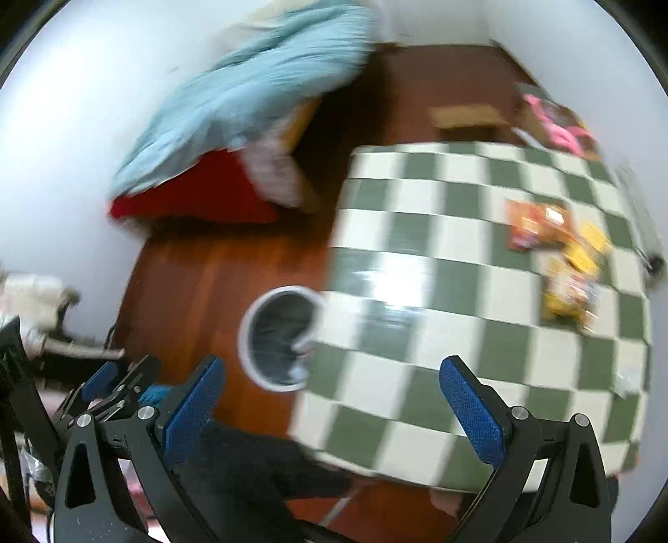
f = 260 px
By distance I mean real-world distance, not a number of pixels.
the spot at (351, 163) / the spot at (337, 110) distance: 23.5 inches.
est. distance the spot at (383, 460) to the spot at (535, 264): 13.3 inches.
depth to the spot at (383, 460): 10.7 inches.
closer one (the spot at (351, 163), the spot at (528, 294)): The spot at (528, 294).
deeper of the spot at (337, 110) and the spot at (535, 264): The spot at (337, 110).
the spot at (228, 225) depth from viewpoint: 51.1 inches.
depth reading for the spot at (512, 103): 36.7 inches.
